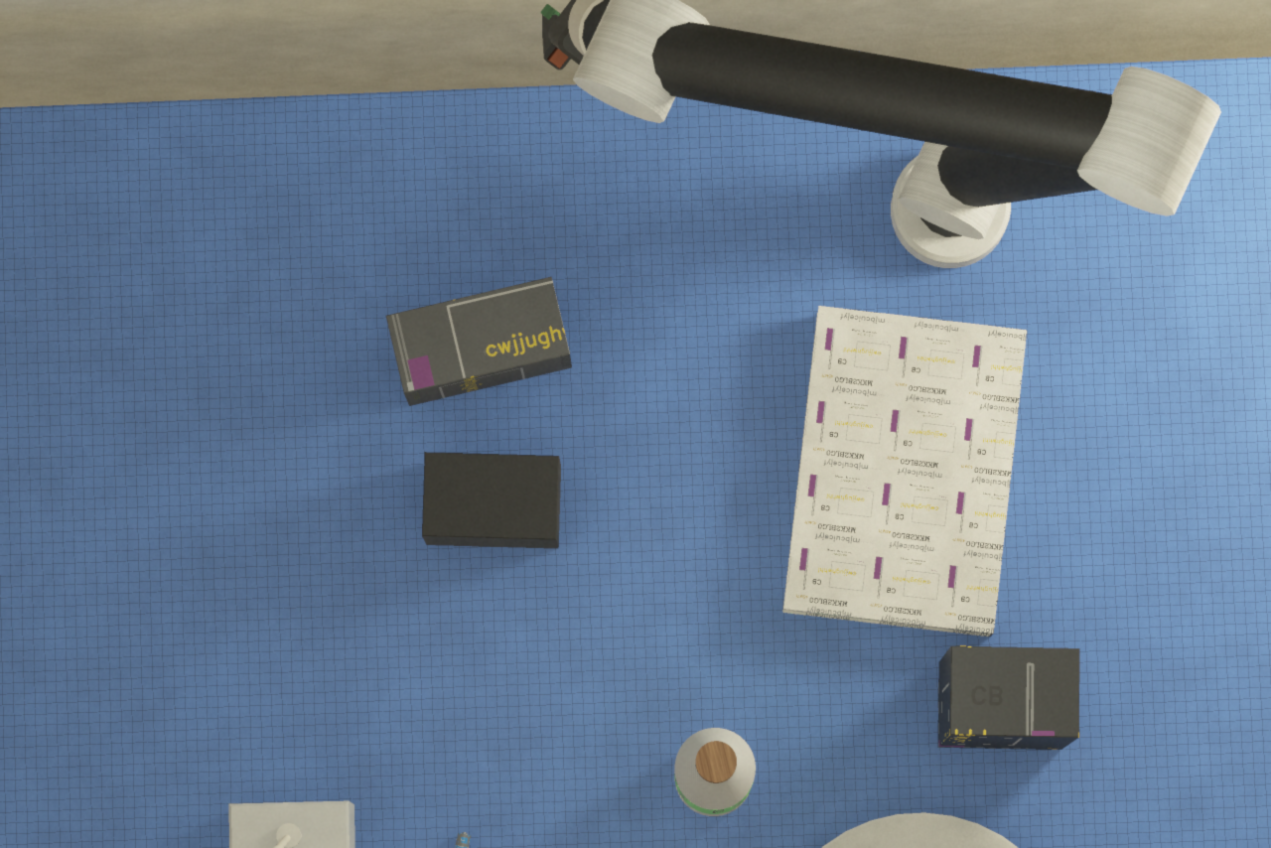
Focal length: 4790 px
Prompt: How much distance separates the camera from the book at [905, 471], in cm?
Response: The depth is 368 centimeters.

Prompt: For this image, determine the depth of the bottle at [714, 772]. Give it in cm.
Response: Close to 346 centimeters.

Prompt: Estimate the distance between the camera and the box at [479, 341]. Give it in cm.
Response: About 365 centimeters.

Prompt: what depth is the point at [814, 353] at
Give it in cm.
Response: About 369 centimeters from the camera.

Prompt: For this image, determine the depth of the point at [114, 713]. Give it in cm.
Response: Depth: 370 centimeters.

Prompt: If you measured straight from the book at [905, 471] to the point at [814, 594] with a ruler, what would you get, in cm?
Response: I get 12 centimeters.

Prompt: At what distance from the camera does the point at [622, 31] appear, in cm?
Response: Estimated at 333 centimeters.

